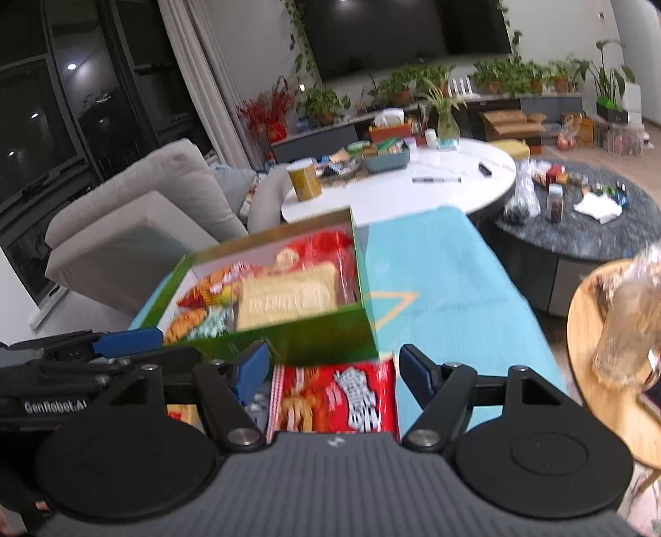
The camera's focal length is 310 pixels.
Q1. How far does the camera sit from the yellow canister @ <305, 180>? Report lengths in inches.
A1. approximately 35.5in

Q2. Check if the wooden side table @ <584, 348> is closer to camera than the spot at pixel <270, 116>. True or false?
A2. true

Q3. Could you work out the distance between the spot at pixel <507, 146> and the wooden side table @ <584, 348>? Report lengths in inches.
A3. approximately 61.3in

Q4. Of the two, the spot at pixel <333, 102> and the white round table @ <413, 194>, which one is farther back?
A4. the spot at pixel <333, 102>

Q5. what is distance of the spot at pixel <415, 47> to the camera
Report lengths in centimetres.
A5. approximately 178.7cm

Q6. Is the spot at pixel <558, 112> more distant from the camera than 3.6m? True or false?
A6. false

